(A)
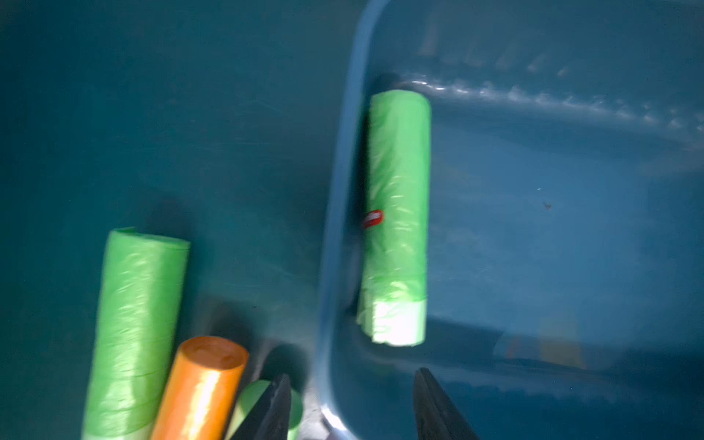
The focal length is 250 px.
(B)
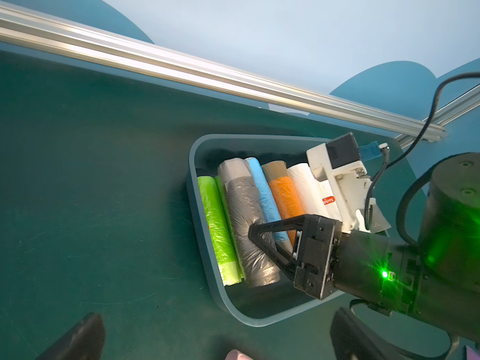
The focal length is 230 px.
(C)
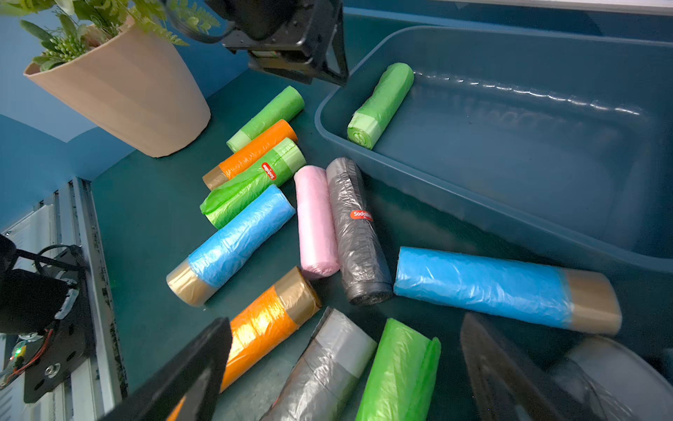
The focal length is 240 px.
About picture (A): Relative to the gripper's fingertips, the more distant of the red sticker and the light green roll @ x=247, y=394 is the light green roll.
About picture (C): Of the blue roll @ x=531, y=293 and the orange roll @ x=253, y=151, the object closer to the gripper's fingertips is the blue roll.
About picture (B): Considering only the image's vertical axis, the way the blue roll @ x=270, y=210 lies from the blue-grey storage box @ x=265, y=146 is down.
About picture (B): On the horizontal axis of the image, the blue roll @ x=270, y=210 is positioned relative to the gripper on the right.
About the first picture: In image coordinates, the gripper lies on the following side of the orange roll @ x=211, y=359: right.
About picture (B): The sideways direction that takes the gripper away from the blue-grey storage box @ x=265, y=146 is left.
